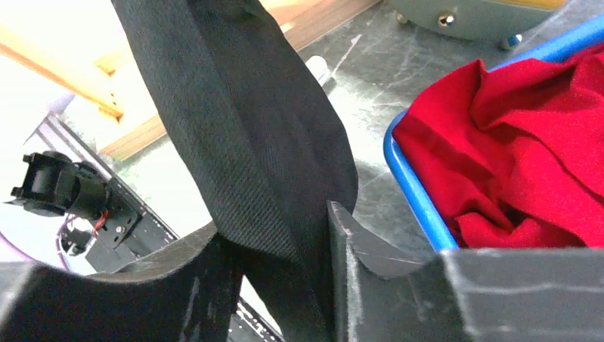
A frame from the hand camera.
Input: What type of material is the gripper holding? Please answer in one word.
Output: Fabric
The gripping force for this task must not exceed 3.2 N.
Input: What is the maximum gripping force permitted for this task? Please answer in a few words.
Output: 3.2 N
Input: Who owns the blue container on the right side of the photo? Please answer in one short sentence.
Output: The owner of the blue container cannot be determined from the photo.
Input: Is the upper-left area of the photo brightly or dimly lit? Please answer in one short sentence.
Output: The upper-left area is brightly lit.
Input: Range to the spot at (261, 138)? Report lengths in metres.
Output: 0.110
